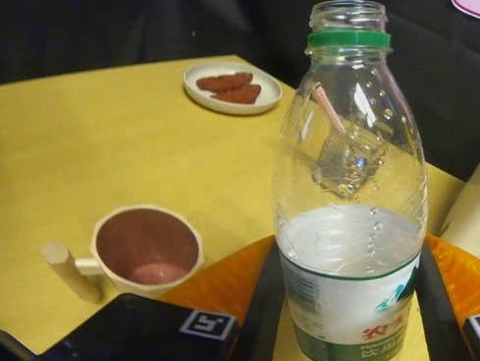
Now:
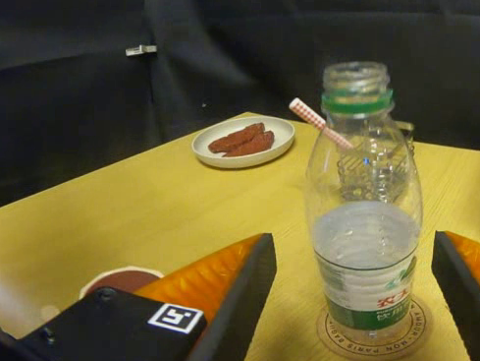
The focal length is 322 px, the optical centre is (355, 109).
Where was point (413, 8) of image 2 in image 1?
[427, 25]
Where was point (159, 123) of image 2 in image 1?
[143, 39]
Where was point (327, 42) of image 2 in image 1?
hidden
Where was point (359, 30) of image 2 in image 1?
hidden
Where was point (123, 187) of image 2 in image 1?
[101, 104]
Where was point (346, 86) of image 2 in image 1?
moved
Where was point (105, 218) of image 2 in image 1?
[80, 133]
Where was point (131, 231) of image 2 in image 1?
[105, 153]
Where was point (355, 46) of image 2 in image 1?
hidden
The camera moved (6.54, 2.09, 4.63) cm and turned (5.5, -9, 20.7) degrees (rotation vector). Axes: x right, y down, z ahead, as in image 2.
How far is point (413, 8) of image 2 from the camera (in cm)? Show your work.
Match in image 1: (427, 25)
Lens distortion: too large to triangulate
Depth by eye ≈ 54.3 cm
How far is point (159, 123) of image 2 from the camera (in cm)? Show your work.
Match in image 1: (143, 39)
Lens distortion: too large to triangulate
Depth by eye ≈ 98.4 cm
